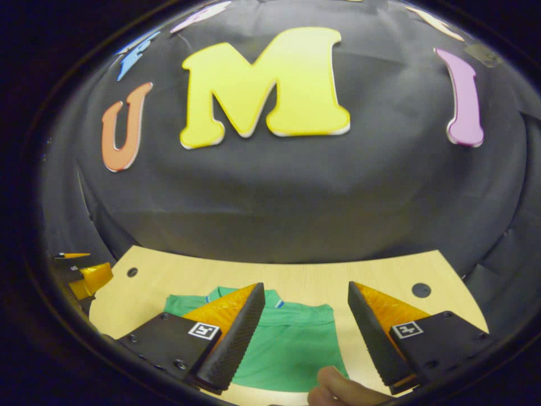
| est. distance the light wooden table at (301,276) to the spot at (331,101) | 16.9 in. |
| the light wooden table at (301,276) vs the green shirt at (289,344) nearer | The green shirt. |
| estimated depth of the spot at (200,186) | 15.4 in. |
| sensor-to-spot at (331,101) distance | 10.9 in. |
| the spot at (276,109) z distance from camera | 12.1 in. |
